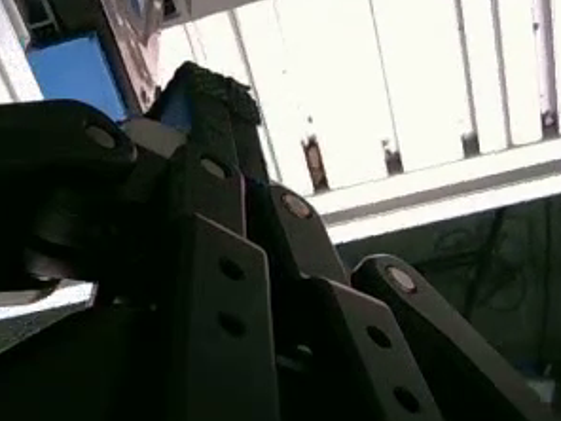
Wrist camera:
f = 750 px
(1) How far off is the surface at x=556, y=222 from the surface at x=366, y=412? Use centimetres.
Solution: 150.0 centimetres
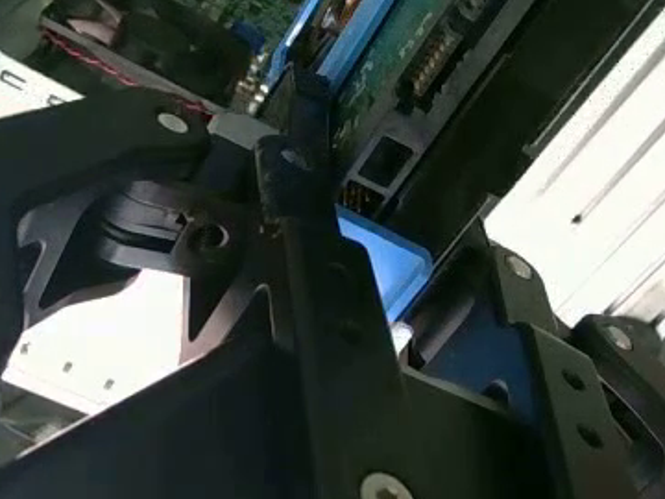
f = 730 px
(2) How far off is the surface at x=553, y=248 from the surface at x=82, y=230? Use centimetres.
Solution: 51.0 centimetres
